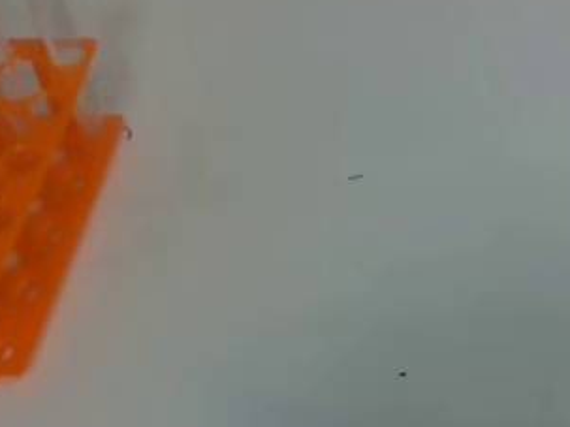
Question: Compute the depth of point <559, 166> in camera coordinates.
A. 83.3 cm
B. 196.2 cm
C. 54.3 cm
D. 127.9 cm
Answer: C

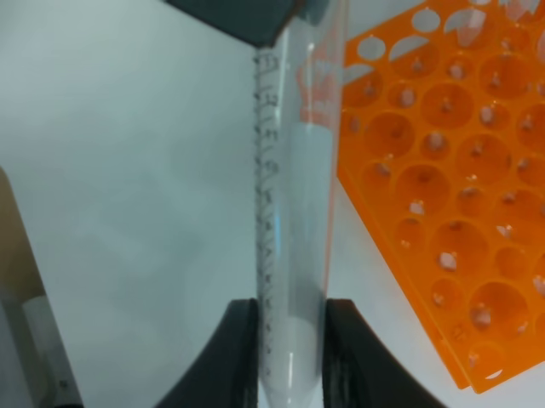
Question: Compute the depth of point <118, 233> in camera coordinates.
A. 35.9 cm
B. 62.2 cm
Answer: A

